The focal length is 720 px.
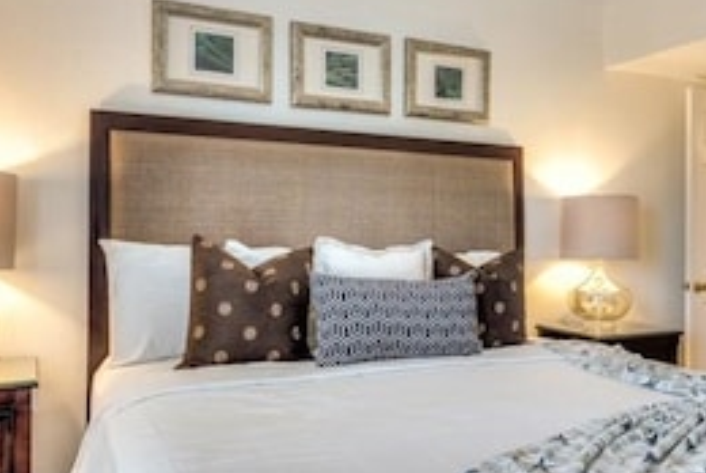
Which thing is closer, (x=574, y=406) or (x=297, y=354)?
(x=574, y=406)

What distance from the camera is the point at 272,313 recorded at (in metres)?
2.52

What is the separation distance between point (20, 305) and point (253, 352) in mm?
923

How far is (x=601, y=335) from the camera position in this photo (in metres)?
3.24

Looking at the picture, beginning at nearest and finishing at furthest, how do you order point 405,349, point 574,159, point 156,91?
1. point 405,349
2. point 156,91
3. point 574,159

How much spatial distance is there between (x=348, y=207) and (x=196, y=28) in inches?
37.8

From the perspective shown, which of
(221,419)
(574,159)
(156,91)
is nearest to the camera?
(221,419)

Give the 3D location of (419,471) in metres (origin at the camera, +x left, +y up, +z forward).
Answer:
(-0.14, -0.46, 1.38)

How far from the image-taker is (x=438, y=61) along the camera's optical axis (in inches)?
135

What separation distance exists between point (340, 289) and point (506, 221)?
130cm

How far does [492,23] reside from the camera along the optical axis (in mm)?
3551

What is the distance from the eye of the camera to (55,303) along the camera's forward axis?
2.80 metres

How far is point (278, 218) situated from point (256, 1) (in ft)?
3.05

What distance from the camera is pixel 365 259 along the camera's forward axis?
2.74m

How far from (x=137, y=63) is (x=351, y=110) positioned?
91 cm

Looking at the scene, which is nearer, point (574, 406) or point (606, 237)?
point (574, 406)

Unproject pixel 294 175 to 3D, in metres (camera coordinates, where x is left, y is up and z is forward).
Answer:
(0.23, 0.26, 3.08)

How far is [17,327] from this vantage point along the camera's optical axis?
275 centimetres

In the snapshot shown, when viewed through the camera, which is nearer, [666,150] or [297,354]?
[297,354]

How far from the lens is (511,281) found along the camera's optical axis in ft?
9.47

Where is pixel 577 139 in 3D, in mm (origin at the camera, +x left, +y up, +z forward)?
(-1226, 520, 3747)

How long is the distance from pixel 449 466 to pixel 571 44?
2.95 meters

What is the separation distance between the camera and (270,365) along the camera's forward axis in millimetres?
2432
